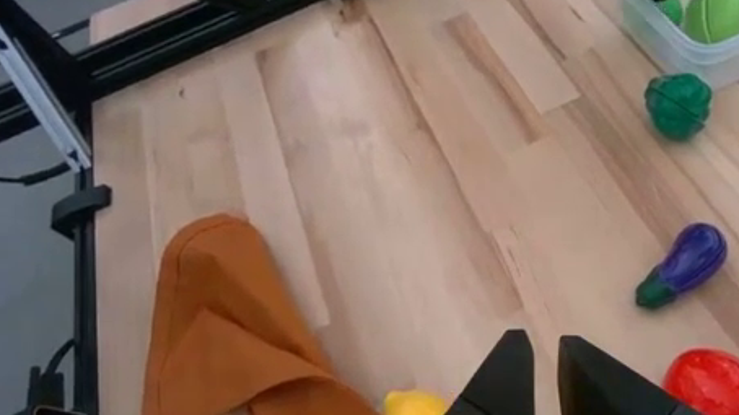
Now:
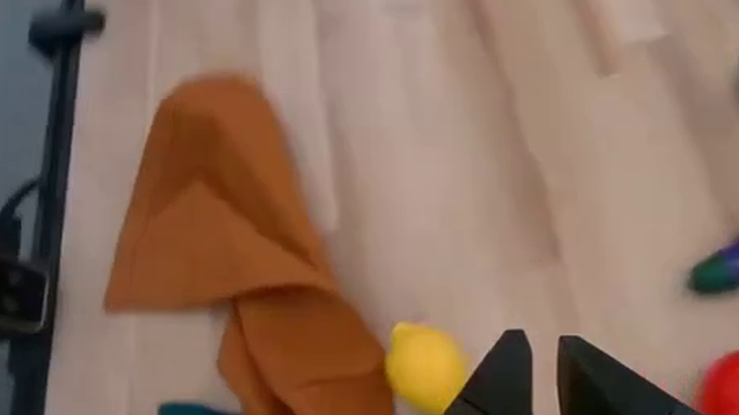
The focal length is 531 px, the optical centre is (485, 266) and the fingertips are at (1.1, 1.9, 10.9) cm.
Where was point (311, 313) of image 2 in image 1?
[315, 401]
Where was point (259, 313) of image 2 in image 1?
[272, 410]
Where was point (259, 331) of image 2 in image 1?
out of view
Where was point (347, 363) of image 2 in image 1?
out of view
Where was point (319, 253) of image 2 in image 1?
[314, 347]
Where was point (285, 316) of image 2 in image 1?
[294, 409]
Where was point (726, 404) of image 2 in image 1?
[684, 400]
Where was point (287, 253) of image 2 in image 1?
[286, 353]
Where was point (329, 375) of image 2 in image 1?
out of view
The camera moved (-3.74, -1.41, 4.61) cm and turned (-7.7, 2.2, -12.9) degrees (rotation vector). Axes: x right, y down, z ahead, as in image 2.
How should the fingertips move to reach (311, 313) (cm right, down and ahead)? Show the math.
Same point in image 1: (315, 401)
Lens distortion: small
Corrected for the turn = (315, 401) rotated by (7.7, -2.2, 12.9) degrees = (278, 286)
Parallax in x = 278 - 311 = -33 px
Pixels from centre = 278 - 485 = -207 px
Depth = (focal length * move right - pixels from centre * move ahead) / parallax = (531 * (-3.74) - (-207) * 4.61) / (-33) = (-1985.94 - (-954.27)) / (-33) = -1031.67 / (-33) = 31.3 cm
Right of the camera = (x - centre x) * depth / focal length = (311 - 485) * 31.3 / 531 = -10.3 cm
Down from the camera = (y - centre y) * depth / focal length = (313 - 266) * 31.3 / 531 = 2.8 cm
Offset = (right, down, depth) - fingertips = (-10.3, 2.8, 31.3) - (1.1, 1.9, 10.9) = (-11.4, 0.9, 20.4) cm
Between the fingers? no
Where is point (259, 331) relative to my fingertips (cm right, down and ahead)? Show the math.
Same point in image 1: out of view, so can't triangulate
Estimated depth ~ 31.2 cm
Right of the camera = (x - centre x) * depth / focal length = (259 - 485) * 31.2 / 531 = -13.3 cm
Down from the camera = (y - centre y) * depth / focal length = (331 - 266) * 31.2 / 531 = 3.8 cm
Offset = (right, down, depth) - fingertips = (-13.3, 3.8, 31.2) - (1.1, 1.9, 10.9) = (-14.4, 1.9, 20.3) cm
Between the fingers? no
